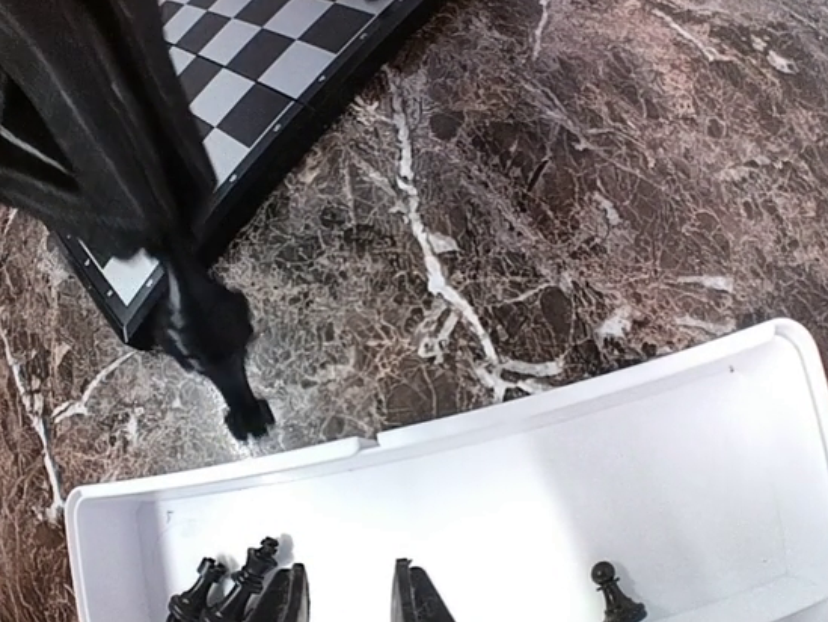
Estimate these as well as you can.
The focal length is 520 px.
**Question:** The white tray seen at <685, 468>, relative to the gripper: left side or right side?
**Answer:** right

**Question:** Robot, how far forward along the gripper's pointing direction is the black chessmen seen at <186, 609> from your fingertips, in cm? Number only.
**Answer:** 5.1

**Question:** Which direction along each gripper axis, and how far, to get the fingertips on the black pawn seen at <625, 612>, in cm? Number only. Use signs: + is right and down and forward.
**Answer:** (8.7, 4.9, 1.6)

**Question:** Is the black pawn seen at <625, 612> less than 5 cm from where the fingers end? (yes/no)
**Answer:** no

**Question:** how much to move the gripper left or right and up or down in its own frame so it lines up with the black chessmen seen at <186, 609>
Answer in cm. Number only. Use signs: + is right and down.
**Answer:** (-6.6, 9.3)

